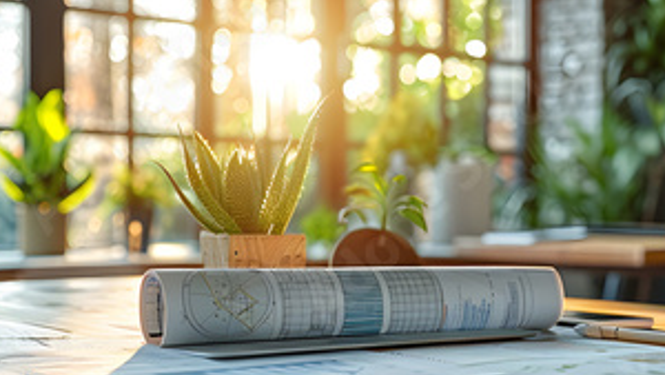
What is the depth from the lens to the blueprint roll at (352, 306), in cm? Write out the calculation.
Edges: (139, 309), (565, 304)
True span across the line of sight ≈ 35.6 cm
Span in pixels = √((565 - 139)² + (309 - 304)²) = 426 px
Focal length ≈ 1150 px
Distance = focal length × true span / span in pixels = 1150 × 35.6 / 426 = 96.1 cm
